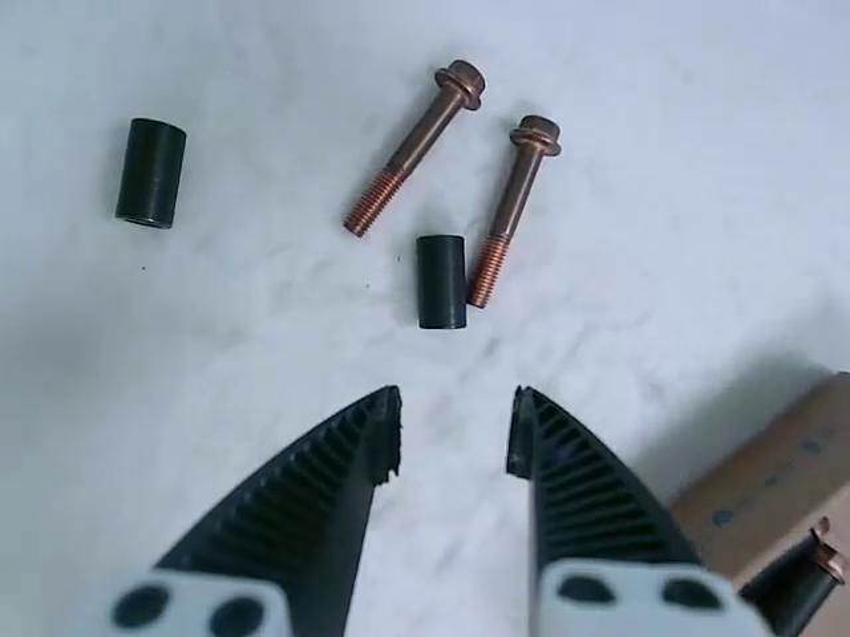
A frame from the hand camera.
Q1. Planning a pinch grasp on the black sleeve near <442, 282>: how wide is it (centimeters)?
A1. 1.9 cm

